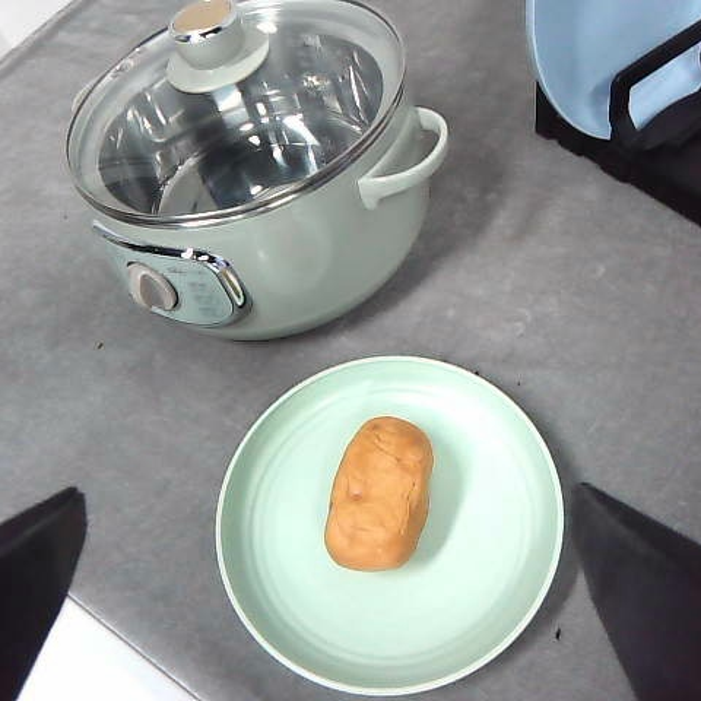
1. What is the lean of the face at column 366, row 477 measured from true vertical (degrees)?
89 deg
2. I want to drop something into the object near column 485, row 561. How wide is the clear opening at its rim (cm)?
18.4 centimetres
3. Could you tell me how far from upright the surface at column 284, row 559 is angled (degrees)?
82 deg
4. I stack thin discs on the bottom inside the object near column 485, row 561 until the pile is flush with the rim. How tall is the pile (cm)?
2.0 centimetres
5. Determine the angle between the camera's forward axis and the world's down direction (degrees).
36 deg
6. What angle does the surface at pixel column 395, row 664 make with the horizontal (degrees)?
27 deg
